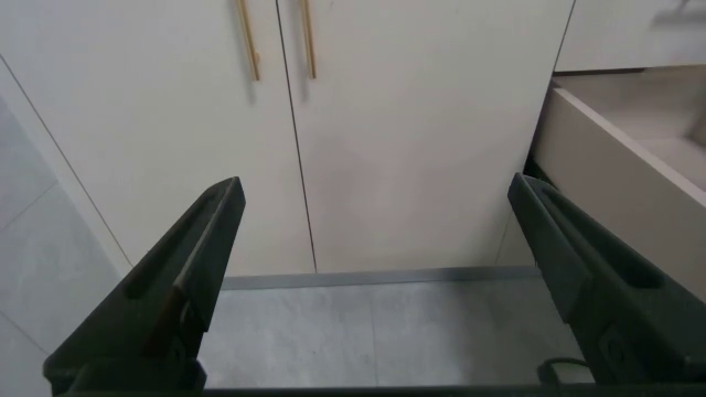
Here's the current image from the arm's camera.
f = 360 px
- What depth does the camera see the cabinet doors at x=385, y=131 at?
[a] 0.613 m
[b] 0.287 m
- a
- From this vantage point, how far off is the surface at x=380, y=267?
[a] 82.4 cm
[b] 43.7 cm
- a
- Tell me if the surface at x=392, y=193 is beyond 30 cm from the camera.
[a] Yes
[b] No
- a
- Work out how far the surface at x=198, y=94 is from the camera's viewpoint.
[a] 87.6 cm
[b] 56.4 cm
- b
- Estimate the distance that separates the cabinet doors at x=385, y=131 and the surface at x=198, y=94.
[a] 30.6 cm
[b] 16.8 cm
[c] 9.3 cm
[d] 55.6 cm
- a
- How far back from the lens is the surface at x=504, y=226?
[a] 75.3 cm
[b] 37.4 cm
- a
